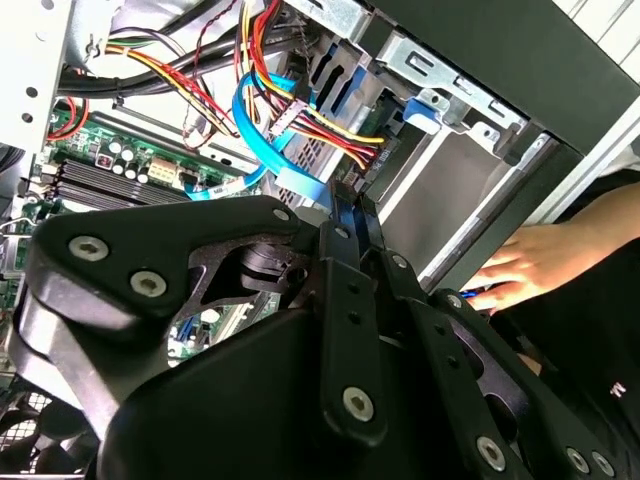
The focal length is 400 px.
- Pixel (294, 222) or pixel (60, 223): which one is nearer the camera? Answer in JSON.
- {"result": "pixel (60, 223)"}
- Find which of pixel (603, 90) and pixel (621, 201) lies farther from the camera. Answer in JSON.
- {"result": "pixel (621, 201)"}
- Depth-wise, pixel (430, 190) or pixel (71, 275): which comes first? Answer in JSON.
- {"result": "pixel (71, 275)"}
